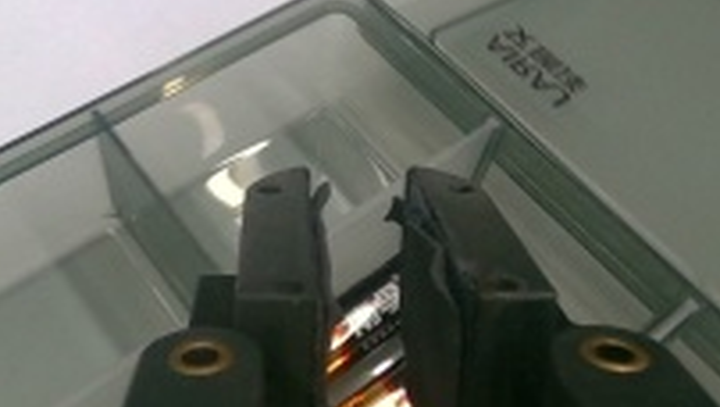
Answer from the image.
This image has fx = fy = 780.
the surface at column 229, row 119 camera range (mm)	177
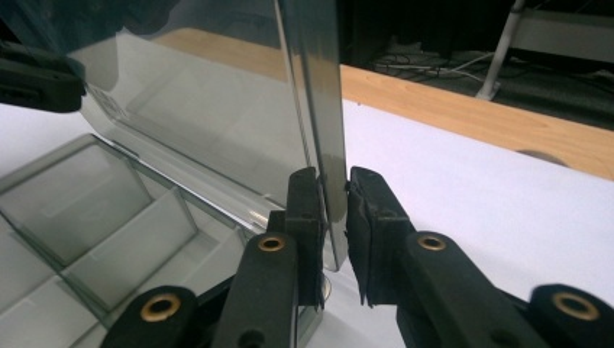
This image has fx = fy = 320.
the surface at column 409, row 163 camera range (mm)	233
